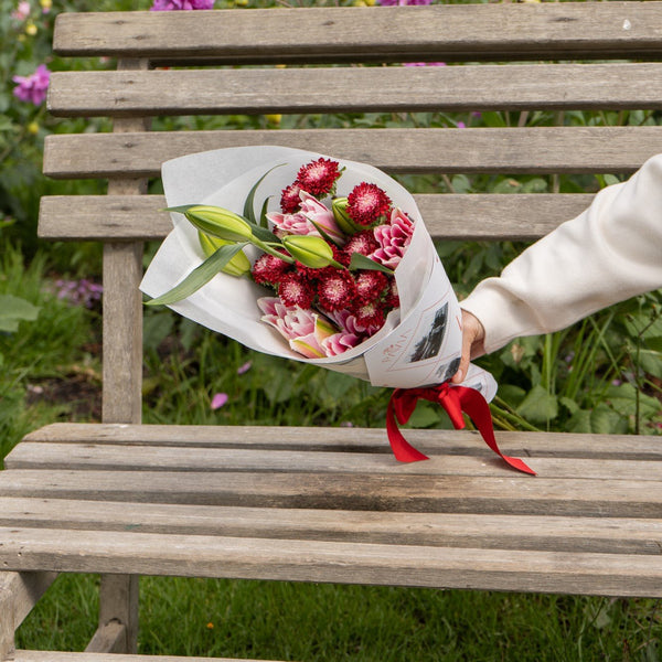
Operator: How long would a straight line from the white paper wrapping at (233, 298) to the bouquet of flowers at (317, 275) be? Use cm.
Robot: roughly 13.5 cm
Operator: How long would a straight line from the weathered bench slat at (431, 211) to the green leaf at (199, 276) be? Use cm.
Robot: roughly 68.6 cm
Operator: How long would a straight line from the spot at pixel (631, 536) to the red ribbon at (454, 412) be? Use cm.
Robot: roughly 31.1 cm
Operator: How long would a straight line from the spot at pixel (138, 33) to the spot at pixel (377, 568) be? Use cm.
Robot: roughly 111.0 cm
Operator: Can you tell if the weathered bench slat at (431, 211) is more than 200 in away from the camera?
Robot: no
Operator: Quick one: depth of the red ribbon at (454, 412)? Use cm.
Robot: roughly 184.2 cm
